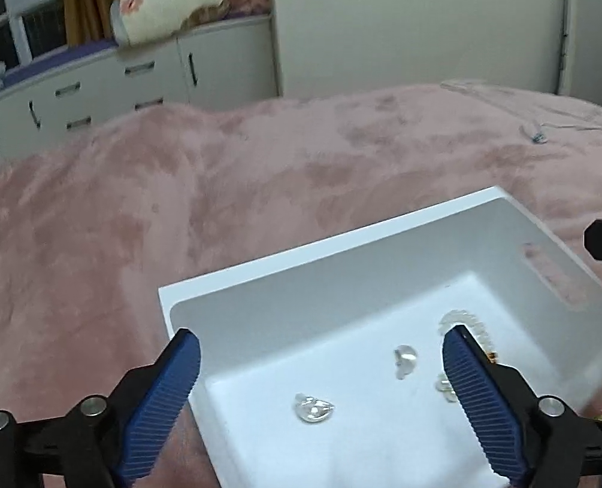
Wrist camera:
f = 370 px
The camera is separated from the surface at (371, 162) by 18.5 inches.
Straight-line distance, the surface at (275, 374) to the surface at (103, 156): 14.8 inches.
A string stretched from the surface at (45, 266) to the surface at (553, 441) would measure 16.1 inches.
